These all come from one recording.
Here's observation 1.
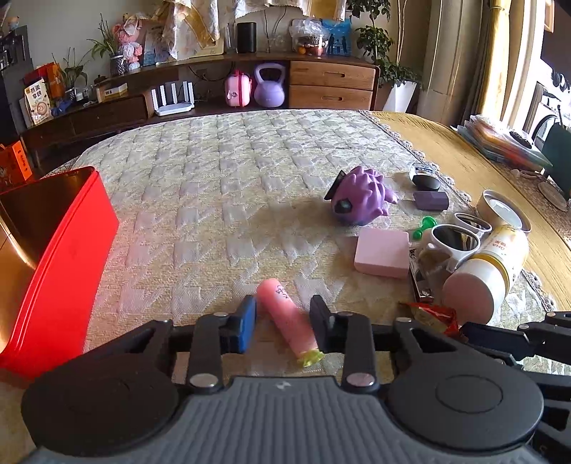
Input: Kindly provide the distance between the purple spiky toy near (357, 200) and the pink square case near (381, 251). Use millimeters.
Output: 44 mm
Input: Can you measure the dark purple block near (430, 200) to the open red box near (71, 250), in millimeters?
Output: 316 mm
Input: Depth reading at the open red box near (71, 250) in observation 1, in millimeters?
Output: 141 mm
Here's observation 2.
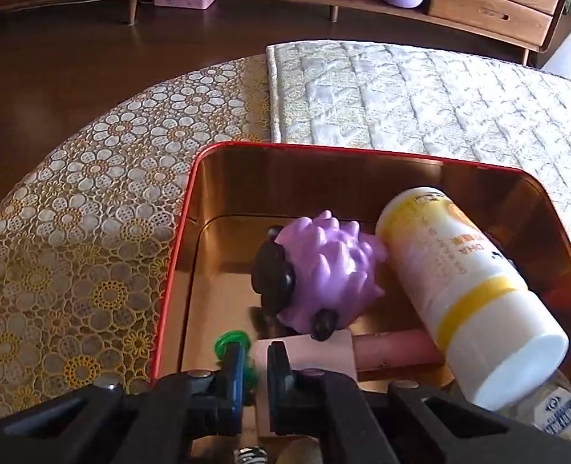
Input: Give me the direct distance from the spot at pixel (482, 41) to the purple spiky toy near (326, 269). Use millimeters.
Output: 1727 mm
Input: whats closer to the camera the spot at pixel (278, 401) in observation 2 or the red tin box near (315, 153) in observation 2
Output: the spot at pixel (278, 401) in observation 2
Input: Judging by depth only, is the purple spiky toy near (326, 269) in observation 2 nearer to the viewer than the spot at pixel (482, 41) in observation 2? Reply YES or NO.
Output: YES
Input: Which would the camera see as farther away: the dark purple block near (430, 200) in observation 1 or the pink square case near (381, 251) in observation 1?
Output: the dark purple block
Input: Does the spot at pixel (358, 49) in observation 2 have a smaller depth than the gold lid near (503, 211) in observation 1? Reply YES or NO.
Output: NO
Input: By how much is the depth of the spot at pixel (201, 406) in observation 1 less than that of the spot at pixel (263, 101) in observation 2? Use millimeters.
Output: 285 mm
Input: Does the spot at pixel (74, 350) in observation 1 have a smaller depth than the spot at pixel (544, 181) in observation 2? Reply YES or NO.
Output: YES
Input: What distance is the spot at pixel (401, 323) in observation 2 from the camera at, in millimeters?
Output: 193 mm
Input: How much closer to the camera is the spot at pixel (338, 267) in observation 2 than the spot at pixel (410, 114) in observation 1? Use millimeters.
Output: 308 mm
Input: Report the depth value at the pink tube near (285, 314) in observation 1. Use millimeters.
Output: 152 mm
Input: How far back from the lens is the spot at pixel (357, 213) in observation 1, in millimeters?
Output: 206 mm
